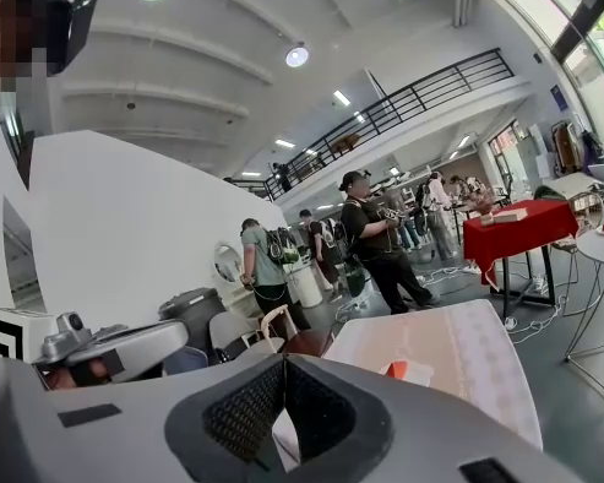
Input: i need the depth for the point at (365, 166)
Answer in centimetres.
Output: 455.7
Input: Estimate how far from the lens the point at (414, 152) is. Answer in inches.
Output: 178.0
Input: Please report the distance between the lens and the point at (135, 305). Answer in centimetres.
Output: 138.0
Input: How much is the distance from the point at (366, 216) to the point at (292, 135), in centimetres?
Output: 673.0
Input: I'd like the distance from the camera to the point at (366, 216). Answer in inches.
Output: 64.1
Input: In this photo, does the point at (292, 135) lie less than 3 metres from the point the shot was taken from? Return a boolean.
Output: false
